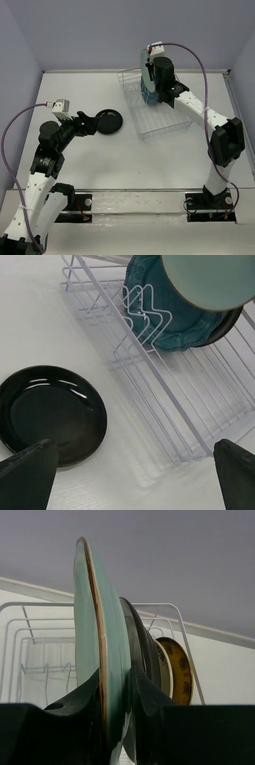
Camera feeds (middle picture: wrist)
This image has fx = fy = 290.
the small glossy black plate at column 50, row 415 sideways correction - left: 5 in
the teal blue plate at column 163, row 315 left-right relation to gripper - right
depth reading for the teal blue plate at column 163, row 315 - 20 in
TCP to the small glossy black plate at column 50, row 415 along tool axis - 6 in
